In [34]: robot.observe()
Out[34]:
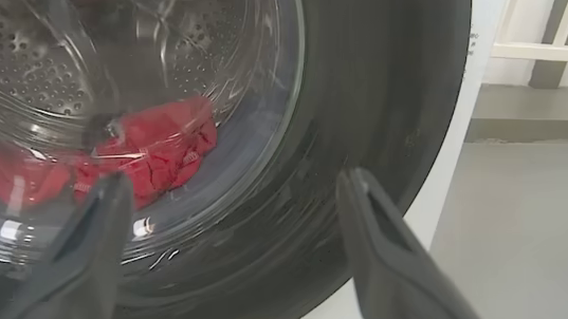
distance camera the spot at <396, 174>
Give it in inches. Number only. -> 13.3
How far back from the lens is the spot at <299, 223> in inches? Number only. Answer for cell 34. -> 14.1
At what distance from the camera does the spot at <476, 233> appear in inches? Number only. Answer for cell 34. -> 40.6
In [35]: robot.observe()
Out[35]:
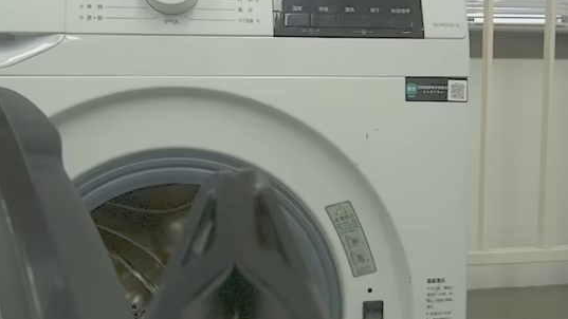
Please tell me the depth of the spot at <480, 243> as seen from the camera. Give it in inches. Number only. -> 61.1
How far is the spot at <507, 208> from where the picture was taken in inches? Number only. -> 63.2
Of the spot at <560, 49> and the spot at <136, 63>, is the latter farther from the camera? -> No
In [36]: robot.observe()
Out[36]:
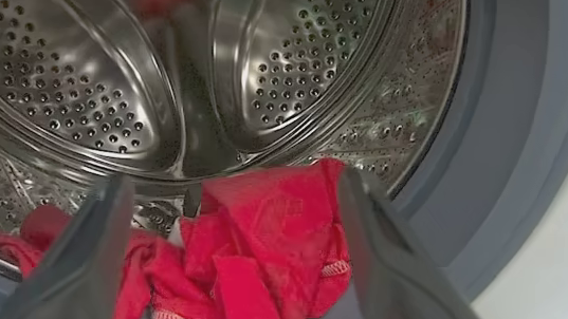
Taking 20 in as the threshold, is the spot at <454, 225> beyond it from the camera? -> No
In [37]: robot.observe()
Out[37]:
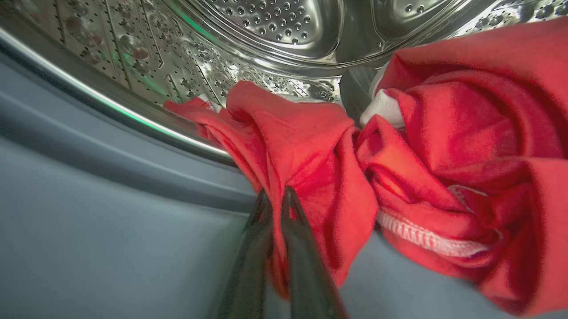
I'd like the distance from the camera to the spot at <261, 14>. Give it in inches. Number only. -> 11.7
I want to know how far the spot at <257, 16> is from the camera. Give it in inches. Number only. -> 11.7
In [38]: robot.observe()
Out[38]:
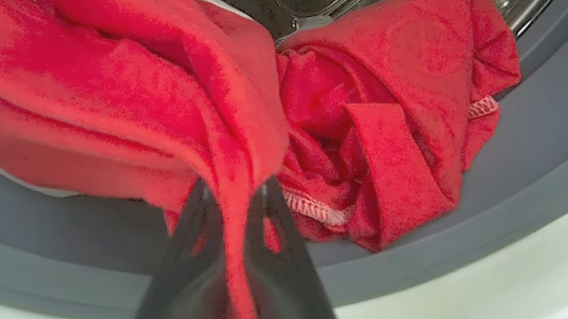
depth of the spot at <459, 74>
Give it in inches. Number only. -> 8.0
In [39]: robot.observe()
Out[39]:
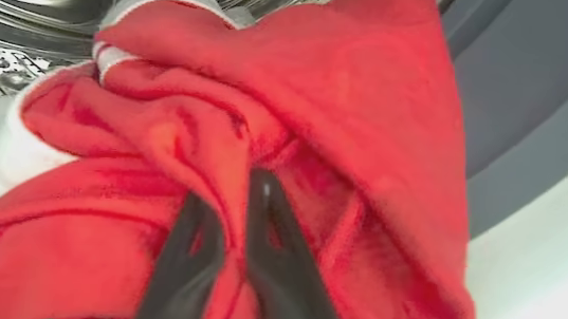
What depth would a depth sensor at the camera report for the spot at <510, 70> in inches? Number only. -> 5.6
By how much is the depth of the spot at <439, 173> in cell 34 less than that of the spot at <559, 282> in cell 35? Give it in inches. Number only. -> 51.8
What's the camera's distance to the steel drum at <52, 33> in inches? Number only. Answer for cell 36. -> 19.2
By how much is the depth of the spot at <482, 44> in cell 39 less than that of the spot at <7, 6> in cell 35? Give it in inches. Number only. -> 11.1
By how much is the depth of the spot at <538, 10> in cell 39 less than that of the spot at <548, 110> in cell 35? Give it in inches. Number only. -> 54.8
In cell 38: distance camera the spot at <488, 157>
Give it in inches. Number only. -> 7.9
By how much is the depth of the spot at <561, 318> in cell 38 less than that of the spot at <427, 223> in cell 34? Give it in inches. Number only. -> 7.7
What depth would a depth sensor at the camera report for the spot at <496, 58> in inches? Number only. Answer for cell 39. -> 5.8
